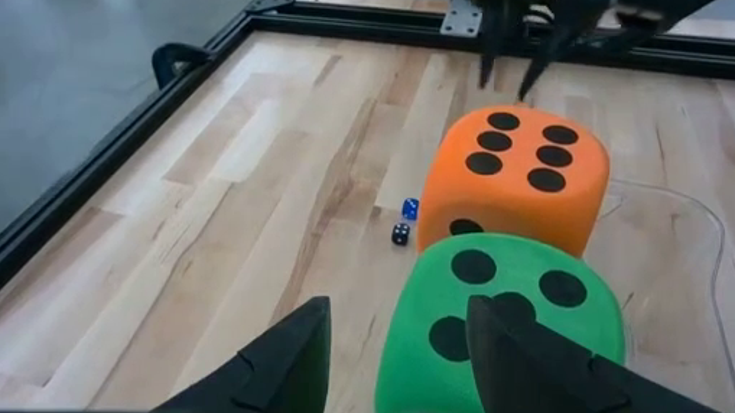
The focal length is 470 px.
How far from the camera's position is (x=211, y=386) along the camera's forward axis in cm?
6.2

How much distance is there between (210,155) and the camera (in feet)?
1.636

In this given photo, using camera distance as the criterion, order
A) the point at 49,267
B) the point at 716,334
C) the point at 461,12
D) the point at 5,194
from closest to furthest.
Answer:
the point at 716,334 < the point at 49,267 < the point at 461,12 < the point at 5,194

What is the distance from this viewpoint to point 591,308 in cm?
15.5

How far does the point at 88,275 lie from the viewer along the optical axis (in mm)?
383

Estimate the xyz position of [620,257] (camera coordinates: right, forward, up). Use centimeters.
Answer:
(21.0, 38.9, -4.3)

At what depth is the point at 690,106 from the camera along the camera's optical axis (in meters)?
0.551

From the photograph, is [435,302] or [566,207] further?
[566,207]

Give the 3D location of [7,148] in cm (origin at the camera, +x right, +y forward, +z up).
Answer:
(-165.2, 211.1, 26.9)

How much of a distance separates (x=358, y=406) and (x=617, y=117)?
17.28 inches

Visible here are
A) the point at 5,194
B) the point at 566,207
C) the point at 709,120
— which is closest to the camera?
the point at 566,207

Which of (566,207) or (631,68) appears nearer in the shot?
(566,207)

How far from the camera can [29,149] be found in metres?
2.107

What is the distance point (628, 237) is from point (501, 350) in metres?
0.379

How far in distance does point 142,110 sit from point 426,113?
32.8 cm

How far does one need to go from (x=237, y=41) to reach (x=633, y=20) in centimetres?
51.4

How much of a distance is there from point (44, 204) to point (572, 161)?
44.5cm

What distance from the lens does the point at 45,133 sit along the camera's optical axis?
219.0cm

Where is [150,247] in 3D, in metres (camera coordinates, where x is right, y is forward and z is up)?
(-0.191, 0.405, -0.036)

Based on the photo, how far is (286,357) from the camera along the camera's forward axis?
72 millimetres

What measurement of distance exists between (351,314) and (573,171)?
19.9 centimetres

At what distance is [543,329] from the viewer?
0.279 feet

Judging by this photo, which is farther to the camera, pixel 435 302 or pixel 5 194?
pixel 5 194
